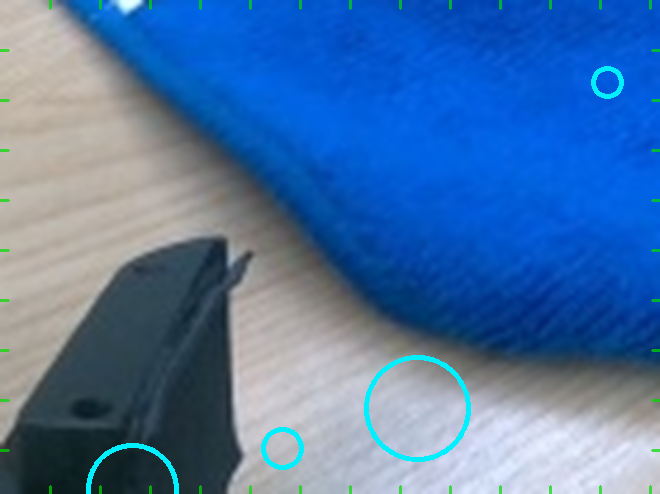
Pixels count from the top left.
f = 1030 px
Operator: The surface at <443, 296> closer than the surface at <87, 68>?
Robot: Yes
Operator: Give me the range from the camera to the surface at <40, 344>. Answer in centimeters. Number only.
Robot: 14
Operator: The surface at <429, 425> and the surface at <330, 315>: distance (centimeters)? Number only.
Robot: 2
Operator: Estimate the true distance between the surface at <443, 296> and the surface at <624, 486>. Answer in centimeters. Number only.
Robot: 3
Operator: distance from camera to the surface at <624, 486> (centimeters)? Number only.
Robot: 13
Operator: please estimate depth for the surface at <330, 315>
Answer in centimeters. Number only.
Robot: 14
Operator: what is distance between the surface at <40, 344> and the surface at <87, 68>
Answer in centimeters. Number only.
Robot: 5
